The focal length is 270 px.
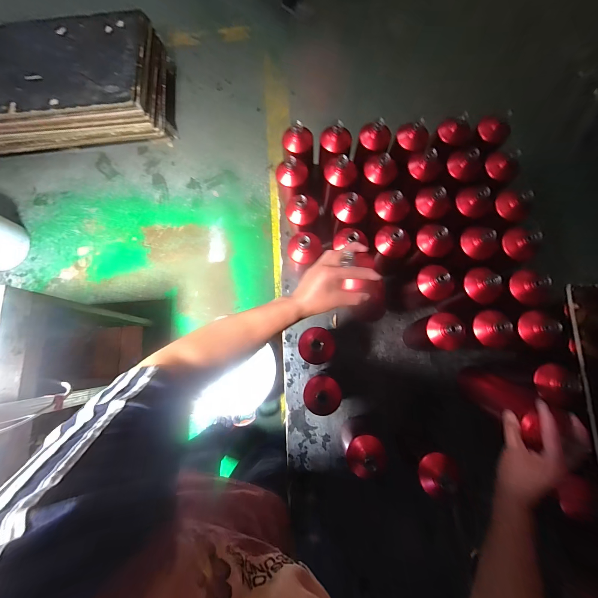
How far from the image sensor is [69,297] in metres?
1.394

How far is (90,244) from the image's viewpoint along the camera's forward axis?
1.424m

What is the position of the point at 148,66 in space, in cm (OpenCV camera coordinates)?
(-77.7, -120.0, 138.2)

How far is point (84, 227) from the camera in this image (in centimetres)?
143.3

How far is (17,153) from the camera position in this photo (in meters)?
1.494

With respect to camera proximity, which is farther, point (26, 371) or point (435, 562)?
point (26, 371)

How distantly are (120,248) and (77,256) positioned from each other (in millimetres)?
229

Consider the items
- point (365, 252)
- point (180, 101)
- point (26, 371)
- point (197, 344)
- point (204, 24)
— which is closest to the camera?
point (197, 344)

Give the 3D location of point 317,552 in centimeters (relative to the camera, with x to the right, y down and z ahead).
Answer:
(4.5, 59.9, 63.3)

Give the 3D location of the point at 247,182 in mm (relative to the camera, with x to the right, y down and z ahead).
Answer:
(-284, -640, 1475)

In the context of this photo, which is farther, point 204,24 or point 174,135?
point 204,24

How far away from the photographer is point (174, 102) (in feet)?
5.096

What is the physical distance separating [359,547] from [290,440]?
294 millimetres

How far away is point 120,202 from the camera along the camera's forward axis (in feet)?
4.792

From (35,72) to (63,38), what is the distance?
9.29 inches

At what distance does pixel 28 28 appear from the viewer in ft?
4.559

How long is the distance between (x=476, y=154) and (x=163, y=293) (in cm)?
138.6

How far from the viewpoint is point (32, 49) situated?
1.367m

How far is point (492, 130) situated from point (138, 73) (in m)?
1.577

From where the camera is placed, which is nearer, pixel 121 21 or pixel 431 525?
pixel 431 525

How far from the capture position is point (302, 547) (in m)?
0.629

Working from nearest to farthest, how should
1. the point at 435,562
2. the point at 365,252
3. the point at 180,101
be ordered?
1. the point at 365,252
2. the point at 435,562
3. the point at 180,101

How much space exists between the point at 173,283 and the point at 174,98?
43.43 inches
